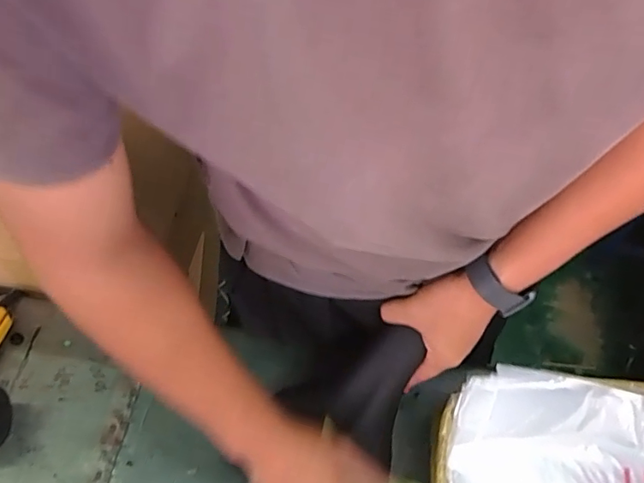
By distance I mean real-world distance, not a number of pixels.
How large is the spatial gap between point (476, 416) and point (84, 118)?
0.472 metres

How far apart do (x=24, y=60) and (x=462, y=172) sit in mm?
250

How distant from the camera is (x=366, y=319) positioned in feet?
1.870

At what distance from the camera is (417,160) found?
31.2 cm

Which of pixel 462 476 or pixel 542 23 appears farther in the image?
pixel 462 476

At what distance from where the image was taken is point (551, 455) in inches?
21.68

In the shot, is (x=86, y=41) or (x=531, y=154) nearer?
(x=86, y=41)

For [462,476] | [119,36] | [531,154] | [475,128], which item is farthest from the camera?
[462,476]

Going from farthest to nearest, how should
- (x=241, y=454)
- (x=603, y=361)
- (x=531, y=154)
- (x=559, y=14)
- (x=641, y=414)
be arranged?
(x=603, y=361) > (x=641, y=414) > (x=241, y=454) > (x=531, y=154) > (x=559, y=14)

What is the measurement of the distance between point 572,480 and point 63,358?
0.610 metres

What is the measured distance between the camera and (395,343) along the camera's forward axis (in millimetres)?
518

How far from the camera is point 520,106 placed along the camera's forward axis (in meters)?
0.282

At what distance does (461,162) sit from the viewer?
0.322 m

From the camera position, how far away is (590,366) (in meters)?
1.483

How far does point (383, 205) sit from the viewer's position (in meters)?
0.335

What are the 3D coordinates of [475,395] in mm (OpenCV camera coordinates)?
(159, 163, 539)

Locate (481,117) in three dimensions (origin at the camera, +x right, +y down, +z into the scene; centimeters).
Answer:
(8.4, -6.6, 28.5)

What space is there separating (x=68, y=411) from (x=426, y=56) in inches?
22.81

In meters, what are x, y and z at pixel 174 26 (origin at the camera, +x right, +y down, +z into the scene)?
(-0.060, -0.086, 0.203)

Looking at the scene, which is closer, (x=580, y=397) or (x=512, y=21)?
(x=512, y=21)

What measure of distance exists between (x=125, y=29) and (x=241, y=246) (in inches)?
11.67

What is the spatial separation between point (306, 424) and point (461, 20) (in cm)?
37.8

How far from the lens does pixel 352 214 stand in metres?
0.320
